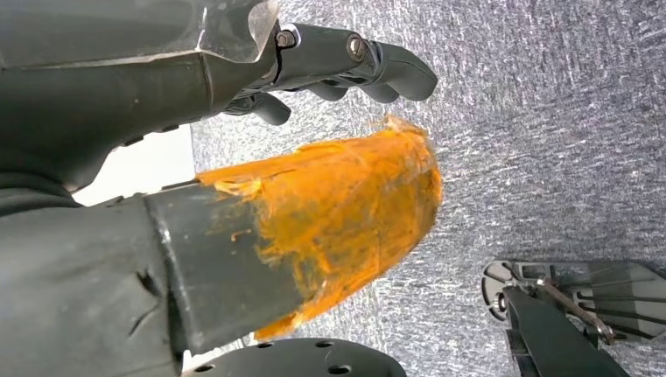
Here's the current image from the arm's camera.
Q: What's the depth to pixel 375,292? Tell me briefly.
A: The estimated depth of pixel 375,292 from the camera is 34.1 in.
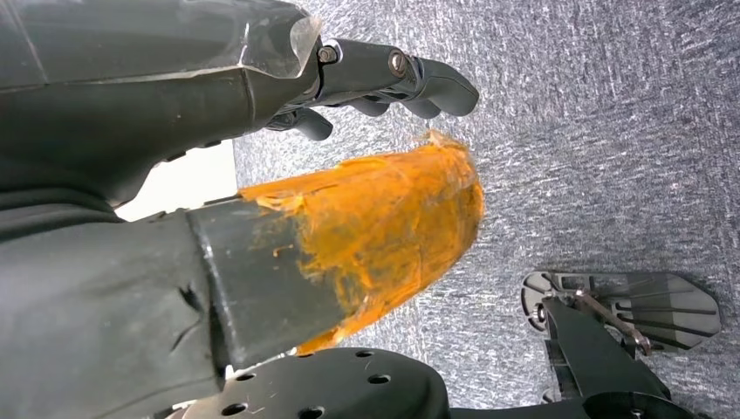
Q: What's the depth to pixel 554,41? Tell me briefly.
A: The estimated depth of pixel 554,41 from the camera is 24.1 in.
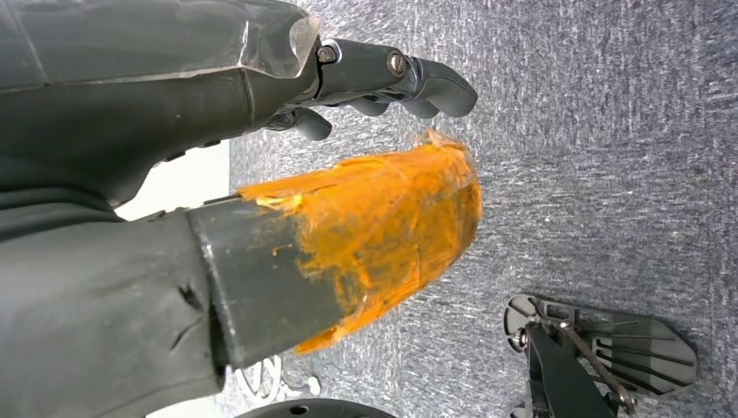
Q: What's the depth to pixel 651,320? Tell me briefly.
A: The estimated depth of pixel 651,320 from the camera is 20.0 in.
